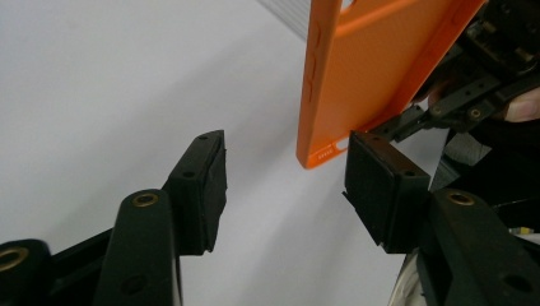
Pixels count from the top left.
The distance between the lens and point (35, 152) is 0.19 meters.
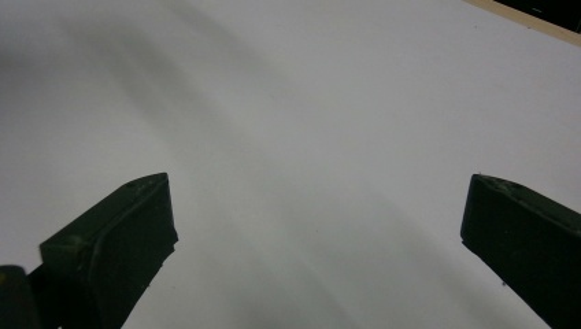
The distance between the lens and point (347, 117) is 0.21 meters.
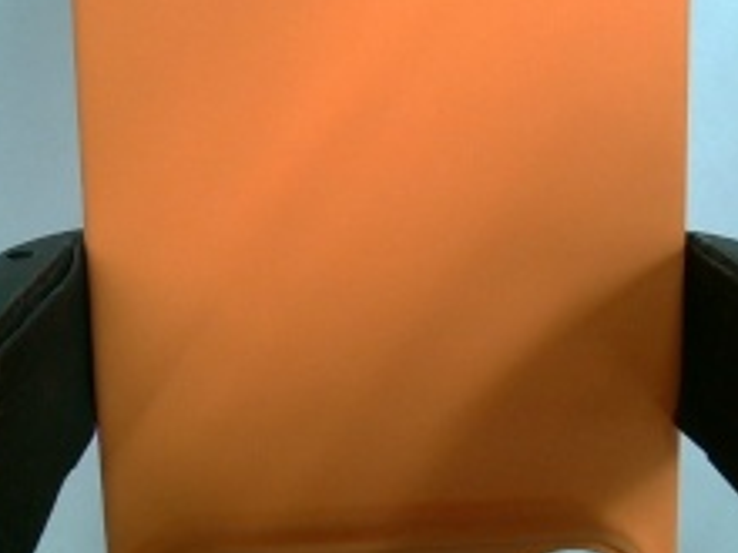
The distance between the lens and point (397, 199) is 0.08 meters.
